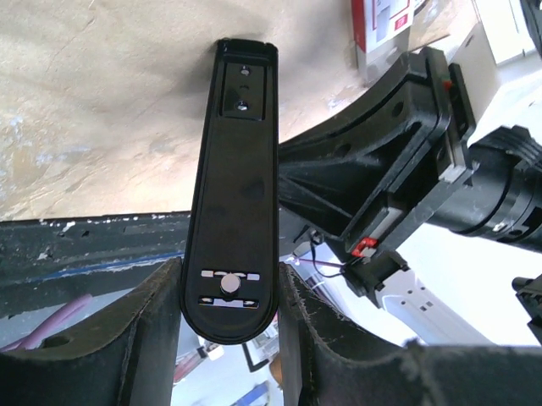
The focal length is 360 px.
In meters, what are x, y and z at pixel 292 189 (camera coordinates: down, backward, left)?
(-0.008, -0.221, -0.013)

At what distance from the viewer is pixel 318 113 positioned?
32.3 centimetres

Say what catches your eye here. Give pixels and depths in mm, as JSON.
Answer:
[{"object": "stapler", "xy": [236, 169], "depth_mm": 160}]

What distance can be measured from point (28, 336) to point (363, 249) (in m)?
0.305

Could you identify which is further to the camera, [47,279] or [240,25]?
[47,279]

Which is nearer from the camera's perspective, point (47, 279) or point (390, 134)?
point (390, 134)

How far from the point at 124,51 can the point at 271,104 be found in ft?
0.242

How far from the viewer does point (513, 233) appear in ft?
0.631

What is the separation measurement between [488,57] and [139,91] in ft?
0.525

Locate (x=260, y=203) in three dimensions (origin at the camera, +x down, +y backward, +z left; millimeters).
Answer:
(0, -155, 5)

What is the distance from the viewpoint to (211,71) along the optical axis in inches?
8.23

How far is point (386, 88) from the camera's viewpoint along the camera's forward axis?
179 millimetres

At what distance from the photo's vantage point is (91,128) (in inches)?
7.49

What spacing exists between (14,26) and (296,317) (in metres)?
0.147

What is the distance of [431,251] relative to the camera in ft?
2.731

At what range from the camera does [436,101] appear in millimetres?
155

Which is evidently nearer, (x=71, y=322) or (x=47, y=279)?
(x=47, y=279)

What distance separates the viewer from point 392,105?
0.542ft
